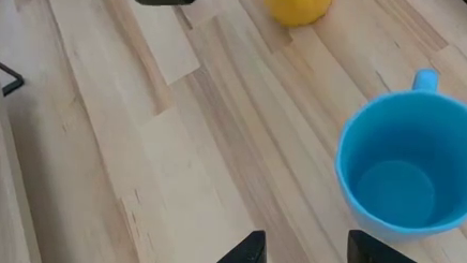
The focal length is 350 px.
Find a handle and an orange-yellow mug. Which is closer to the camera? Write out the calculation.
Handle: at (426, 74), depth ≈ 23.2 cm
Orange-yellow mug: at (298, 4), depth ≈ 31.6 cm
Comparison: 23.2 < 31.6
Answer: handle
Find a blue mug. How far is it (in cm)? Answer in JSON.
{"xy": [417, 150], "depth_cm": 26.6}
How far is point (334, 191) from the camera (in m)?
0.301
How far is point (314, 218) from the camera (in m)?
0.297
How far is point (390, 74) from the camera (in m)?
0.325
